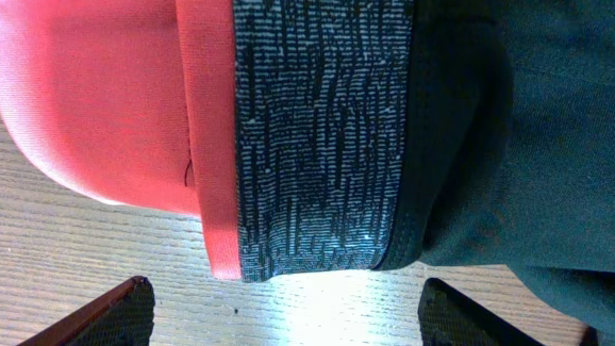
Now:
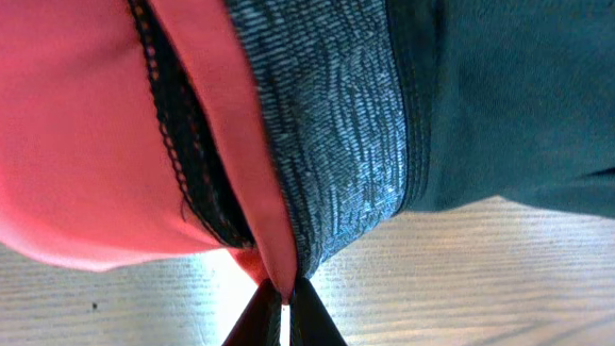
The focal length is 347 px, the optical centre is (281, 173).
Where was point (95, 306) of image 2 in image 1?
[235, 311]
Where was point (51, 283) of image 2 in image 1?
[208, 285]
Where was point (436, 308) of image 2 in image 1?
out of view
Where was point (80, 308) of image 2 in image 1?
[223, 310]
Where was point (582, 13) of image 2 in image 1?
out of view
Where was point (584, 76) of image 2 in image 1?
out of view
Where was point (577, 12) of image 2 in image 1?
out of view
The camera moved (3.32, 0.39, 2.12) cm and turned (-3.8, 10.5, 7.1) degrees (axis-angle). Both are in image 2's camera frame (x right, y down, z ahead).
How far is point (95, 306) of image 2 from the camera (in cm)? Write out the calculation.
Same point in image 1: (235, 311)
Lens distortion: small
Without the rotation = (235, 311) rotated by (3.8, -10.5, -7.1) degrees = (187, 298)
Parallax in x = 187 - 95 = 92 px
Pixels from centre = 187 - 281 = -94 px
Depth = (focal length * move right - pixels from centre * move ahead) / parallax = (347 * 3.32 - (-94) * 2.12) / 92 = (1152.04 - (-199.28)) / 92 = 1351.32 / 92 = 14.7 cm
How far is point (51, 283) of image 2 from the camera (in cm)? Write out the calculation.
Same point in image 1: (208, 285)
Lens distortion: small
Without the rotation = (208, 285) rotated by (3.8, -10.5, -7.1) degrees = (154, 278)
Parallax in x = 154 - 51 = 103 px
Pixels from centre = 154 - 281 = -127 px
Depth = (focal length * move right - pixels from centre * move ahead) / parallax = (347 * 3.32 - (-127) * 2.12) / 103 = (1152.04 - (-269.24)) / 103 = 1421.28 / 103 = 13.8 cm
